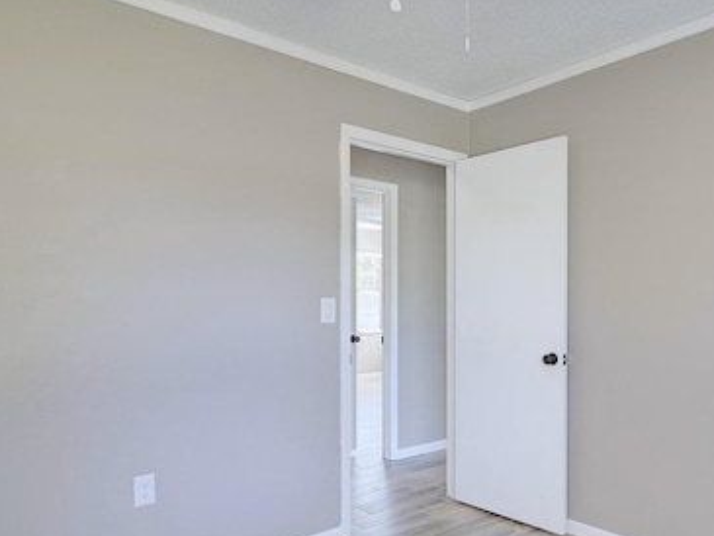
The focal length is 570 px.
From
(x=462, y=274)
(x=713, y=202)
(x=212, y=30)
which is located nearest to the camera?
(x=713, y=202)

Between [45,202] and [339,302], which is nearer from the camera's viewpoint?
[45,202]

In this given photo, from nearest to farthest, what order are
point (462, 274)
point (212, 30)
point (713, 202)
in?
point (713, 202) → point (212, 30) → point (462, 274)

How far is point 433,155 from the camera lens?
138 inches

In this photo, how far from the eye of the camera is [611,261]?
274cm

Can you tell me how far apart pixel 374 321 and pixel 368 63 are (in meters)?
7.43

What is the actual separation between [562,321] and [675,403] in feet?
2.33

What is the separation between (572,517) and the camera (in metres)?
2.83

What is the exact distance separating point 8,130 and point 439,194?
3.01m

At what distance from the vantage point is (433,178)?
183 inches

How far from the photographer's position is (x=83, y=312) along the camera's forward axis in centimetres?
245

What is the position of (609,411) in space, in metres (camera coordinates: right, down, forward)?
(1.30, 0.74, 2.70)

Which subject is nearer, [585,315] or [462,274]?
[585,315]

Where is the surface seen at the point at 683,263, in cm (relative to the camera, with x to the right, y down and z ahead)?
(151, -3, 241)

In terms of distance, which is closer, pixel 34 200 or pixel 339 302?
pixel 34 200

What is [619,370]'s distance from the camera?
2666 mm

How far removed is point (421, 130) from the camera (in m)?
3.46

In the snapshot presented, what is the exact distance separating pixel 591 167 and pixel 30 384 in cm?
267

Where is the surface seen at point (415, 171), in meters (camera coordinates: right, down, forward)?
(0.50, -0.77, 4.60)

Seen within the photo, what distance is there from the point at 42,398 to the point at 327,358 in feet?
3.93

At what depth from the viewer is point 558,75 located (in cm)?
307

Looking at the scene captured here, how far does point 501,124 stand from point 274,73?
4.49ft

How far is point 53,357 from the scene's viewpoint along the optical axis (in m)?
2.39
